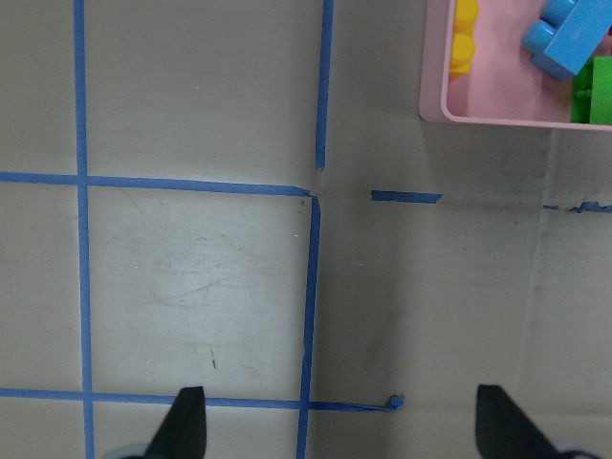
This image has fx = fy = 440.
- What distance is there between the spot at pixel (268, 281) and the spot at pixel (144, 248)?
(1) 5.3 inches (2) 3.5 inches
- 1
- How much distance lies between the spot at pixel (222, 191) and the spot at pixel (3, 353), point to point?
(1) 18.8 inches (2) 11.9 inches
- 2
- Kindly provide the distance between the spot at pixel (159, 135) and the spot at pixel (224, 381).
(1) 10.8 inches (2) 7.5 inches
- 1
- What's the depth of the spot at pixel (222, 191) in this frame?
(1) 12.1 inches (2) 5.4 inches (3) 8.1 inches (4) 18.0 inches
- 4
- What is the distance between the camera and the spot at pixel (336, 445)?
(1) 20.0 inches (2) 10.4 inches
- 1
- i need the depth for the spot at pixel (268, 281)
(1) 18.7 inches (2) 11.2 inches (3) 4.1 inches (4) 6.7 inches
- 1
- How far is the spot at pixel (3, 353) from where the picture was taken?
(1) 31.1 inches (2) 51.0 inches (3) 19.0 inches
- 3
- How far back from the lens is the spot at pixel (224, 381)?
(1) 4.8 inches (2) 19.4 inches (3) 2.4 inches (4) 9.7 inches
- 2
